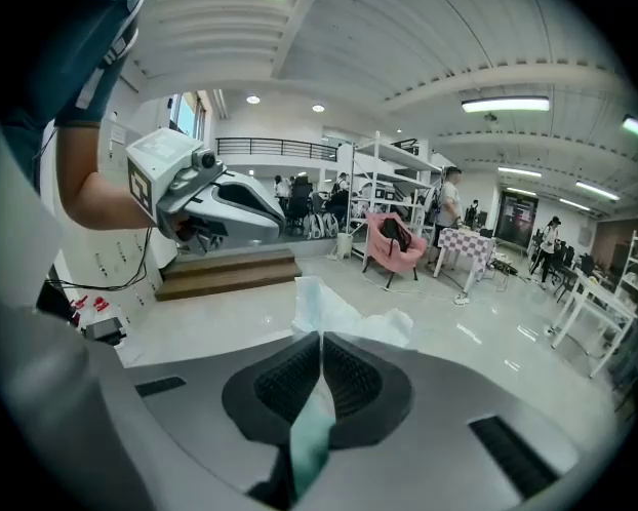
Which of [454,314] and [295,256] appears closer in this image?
[454,314]

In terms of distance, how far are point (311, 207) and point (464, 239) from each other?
2.875 meters

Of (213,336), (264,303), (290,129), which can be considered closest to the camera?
(213,336)

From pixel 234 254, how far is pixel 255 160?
22.617 feet

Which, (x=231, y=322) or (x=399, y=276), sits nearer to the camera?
(x=231, y=322)

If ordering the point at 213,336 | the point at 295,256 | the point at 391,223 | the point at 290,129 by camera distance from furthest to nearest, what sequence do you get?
the point at 290,129 > the point at 295,256 > the point at 391,223 > the point at 213,336

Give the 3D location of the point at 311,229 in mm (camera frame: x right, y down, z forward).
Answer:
(-138, -467, 2749)

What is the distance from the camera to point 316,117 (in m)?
6.518

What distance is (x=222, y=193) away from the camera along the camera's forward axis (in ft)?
0.515

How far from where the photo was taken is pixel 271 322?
1.308 meters

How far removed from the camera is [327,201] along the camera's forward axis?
3.681 m

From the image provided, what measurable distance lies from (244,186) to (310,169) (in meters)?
9.250

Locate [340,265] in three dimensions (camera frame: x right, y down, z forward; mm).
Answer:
(339, 158, 2485)

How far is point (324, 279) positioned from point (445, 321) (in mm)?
1504

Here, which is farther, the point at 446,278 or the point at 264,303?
the point at 446,278

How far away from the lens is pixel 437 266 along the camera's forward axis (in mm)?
2090

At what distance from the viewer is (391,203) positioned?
2.331 meters

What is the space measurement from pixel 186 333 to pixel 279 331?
0.859 metres

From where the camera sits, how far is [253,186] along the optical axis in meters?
0.165

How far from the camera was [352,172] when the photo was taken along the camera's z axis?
253.9cm

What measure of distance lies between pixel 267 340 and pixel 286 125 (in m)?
9.140

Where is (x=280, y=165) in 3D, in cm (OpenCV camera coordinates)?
(-201.0, -466.1, 731.2)

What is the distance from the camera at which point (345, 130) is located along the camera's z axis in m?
7.483
